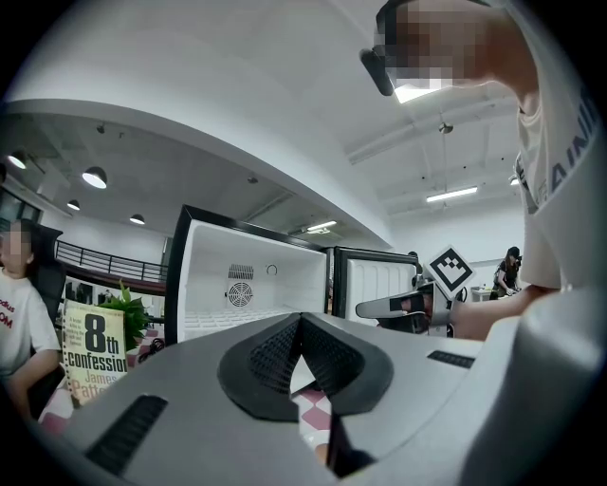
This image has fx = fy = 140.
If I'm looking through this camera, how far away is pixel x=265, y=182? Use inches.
110.4 in or so.
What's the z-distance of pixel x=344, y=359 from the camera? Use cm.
6.3 cm.
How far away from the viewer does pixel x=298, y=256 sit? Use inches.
The camera is 17.4 in from pixel x=298, y=256.
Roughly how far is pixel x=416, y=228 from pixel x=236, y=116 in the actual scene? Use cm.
Estimated: 485.0 cm.
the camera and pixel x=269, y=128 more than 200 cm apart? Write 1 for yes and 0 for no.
0
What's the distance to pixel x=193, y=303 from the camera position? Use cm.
About 33.5 cm from the camera.
